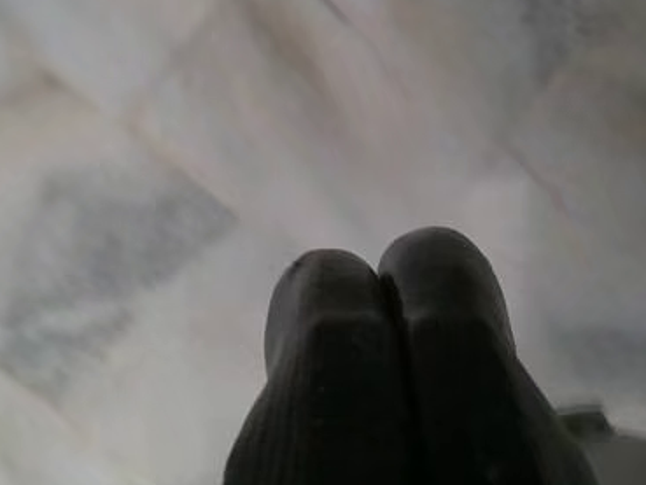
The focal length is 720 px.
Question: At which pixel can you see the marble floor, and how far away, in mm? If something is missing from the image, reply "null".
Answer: (27, 179), 656mm

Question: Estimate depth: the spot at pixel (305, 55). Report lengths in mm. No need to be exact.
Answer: 639mm.

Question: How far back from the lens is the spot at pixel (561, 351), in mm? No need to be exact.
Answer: 617mm.

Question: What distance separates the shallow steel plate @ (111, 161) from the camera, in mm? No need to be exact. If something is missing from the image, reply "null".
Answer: null

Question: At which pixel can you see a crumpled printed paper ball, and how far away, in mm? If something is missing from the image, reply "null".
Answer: null

